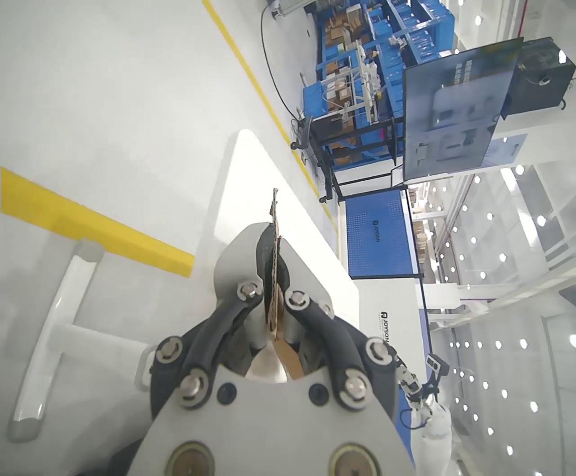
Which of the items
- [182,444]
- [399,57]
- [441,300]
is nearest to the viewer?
[182,444]

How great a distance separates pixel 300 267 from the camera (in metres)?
0.11

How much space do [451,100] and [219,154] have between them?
1984 millimetres

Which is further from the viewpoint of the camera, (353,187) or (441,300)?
(441,300)

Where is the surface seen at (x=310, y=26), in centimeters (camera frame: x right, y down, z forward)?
(66.5, -401.9, 379.3)

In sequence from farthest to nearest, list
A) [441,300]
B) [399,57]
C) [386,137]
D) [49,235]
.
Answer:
[441,300], [399,57], [386,137], [49,235]

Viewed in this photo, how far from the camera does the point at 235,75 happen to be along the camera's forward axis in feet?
4.54

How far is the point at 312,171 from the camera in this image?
106.81 inches

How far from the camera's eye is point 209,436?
0.05 meters

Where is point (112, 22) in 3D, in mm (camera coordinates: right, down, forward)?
(-594, -800, 695)

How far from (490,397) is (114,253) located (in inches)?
314.93

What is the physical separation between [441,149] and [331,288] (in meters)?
2.54

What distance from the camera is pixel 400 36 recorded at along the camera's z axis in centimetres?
308.4

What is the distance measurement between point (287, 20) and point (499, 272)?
255.69 inches

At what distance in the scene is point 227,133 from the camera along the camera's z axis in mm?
1253

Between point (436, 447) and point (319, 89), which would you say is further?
point (319, 89)

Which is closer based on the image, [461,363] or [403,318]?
[403,318]

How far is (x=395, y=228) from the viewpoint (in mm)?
3405

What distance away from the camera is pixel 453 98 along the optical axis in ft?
5.47

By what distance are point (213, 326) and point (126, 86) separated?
103.2cm

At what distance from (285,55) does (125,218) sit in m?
2.70

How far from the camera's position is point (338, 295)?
2.130ft

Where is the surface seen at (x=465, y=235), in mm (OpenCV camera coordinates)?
(4798, -166, 5225)
